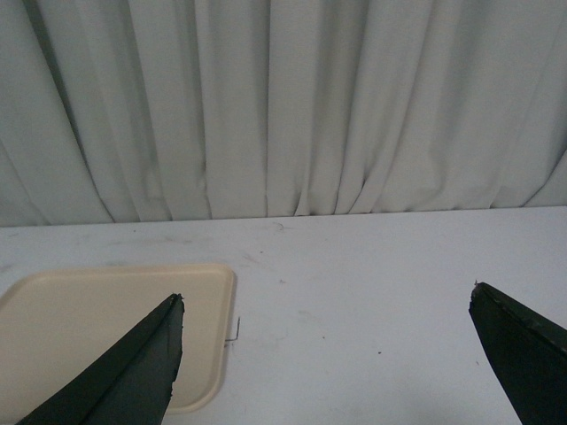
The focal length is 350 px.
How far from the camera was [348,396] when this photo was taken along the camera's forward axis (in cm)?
34.9

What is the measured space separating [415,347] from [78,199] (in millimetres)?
565

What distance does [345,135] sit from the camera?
557mm

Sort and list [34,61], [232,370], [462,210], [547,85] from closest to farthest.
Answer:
[232,370] → [34,61] → [547,85] → [462,210]

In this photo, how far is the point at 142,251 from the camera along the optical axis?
1.857ft

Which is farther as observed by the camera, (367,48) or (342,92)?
(342,92)

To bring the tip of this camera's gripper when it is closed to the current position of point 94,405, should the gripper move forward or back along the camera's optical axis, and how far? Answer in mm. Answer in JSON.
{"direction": "back", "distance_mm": 39}

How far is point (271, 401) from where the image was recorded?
347mm

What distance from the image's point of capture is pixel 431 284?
48.9 centimetres

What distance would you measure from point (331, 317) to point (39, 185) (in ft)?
1.668

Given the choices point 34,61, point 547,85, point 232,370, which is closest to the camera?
point 232,370

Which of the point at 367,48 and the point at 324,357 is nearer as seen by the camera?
the point at 324,357

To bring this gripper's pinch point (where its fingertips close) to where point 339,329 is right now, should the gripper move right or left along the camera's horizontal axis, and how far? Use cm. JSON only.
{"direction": "right", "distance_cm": 5.9}

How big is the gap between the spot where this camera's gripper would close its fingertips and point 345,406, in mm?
294

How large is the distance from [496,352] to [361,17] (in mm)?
485

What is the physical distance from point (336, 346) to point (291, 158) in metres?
0.294

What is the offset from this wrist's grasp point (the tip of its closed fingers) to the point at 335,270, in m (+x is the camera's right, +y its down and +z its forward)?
(0.068, 0.056, 0.418)

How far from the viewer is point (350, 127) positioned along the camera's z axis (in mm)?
537

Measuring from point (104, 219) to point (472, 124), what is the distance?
64.3 cm

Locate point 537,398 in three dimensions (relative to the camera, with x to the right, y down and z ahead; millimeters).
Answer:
(56, 40, 77)

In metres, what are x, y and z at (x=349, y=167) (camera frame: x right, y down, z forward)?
(0.108, -0.081, 0.580)

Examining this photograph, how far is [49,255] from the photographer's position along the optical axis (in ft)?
1.842

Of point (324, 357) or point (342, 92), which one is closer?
point (324, 357)

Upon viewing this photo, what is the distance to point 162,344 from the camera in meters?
0.084

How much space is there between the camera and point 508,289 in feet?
1.567

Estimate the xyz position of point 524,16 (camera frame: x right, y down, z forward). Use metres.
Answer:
(0.318, -0.266, 0.464)

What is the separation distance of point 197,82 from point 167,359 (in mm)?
467
